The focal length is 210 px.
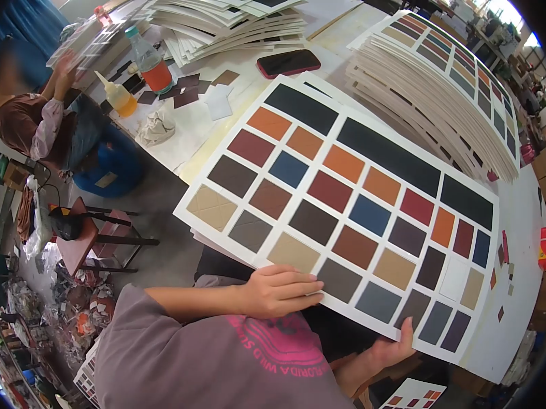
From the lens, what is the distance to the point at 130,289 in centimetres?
26.7

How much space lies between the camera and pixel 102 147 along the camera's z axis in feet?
2.619

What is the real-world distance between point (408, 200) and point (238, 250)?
0.308 metres

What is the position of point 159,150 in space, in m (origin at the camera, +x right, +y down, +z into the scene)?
(-0.261, -0.127, 0.424)

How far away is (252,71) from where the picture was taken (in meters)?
0.475

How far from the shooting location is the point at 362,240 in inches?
12.33

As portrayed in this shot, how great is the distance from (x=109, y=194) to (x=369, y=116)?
56.64 inches

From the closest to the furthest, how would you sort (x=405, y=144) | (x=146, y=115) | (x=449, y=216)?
(x=449, y=216), (x=405, y=144), (x=146, y=115)

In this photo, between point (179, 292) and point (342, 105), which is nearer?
point (179, 292)

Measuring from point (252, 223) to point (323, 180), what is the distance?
0.136 m

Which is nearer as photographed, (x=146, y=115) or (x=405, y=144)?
(x=405, y=144)

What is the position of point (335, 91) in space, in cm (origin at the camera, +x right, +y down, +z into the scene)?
(14.0, -24.4, 39.5)

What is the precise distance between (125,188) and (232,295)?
3.873ft

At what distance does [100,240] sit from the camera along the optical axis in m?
1.019

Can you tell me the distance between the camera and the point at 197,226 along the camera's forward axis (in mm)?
311

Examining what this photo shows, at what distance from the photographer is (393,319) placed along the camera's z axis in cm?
25.5

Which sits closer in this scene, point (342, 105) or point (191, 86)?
point (342, 105)

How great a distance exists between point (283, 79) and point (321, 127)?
0.456 ft

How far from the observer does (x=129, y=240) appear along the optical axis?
100.2 cm

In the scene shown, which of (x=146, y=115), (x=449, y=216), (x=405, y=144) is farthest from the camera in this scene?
(x=146, y=115)

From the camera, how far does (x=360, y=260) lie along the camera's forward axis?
0.303 meters

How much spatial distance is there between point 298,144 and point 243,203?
14.2cm

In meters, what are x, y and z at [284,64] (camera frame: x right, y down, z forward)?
(0.048, -0.492, 0.620)
